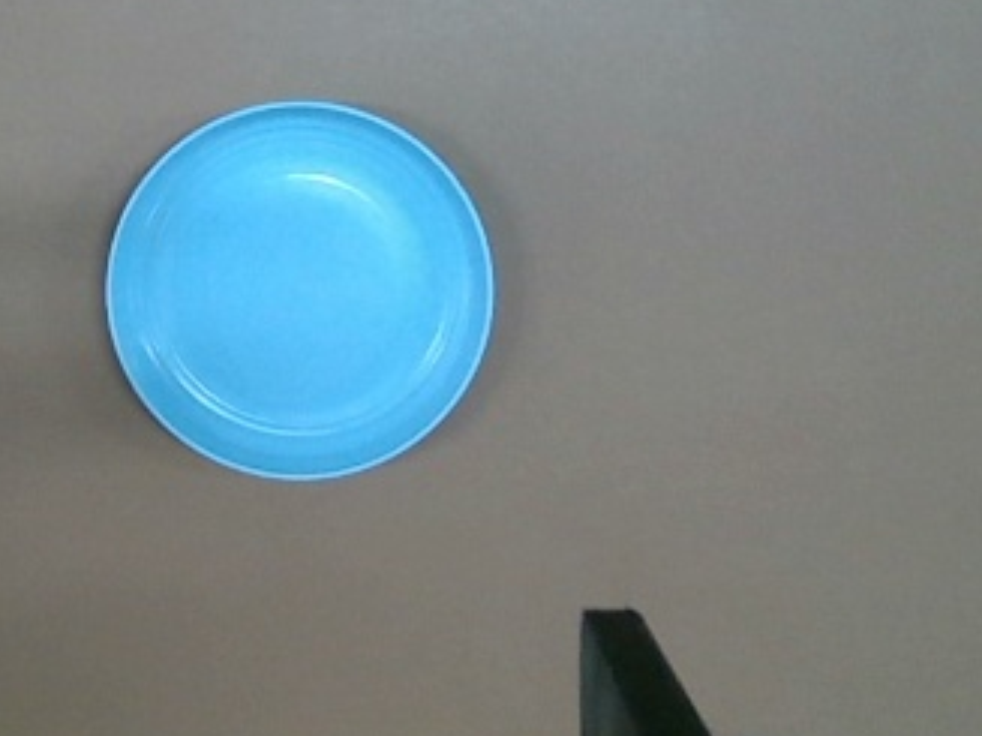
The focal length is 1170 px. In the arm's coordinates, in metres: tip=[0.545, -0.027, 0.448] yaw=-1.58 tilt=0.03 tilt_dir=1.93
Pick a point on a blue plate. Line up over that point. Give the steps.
Blue plate: at (304, 289)
Spot straight below the gripper: (311, 213)
Gap right in the picture ≈ -0.004 m
Gap up in the picture ≈ -0.041 m
Picture right, in the arm's axes = (cos(yaw), sin(yaw)) = (cos(-1.58), sin(-1.58)) = (-0.009, -1.000)
Picture up, in the arm's axes = (-sin(yaw), cos(yaw)) = (1.000, -0.009)
Move = gap right · picture right + gap up · picture up = -0.004 · (-0.009, -1.000) + (-0.041) · (1.000, -0.009) = (-0.041, 0.004) m
Goal = tip + move = (0.545, -0.027) + (-0.041, 0.004) = (0.504, -0.023) m
Distance to move = √((-0.041)² + 0.004²) = 0.041 m
Lined up already (within 0.02 m)? 0.041 ≥ 0.02, so no
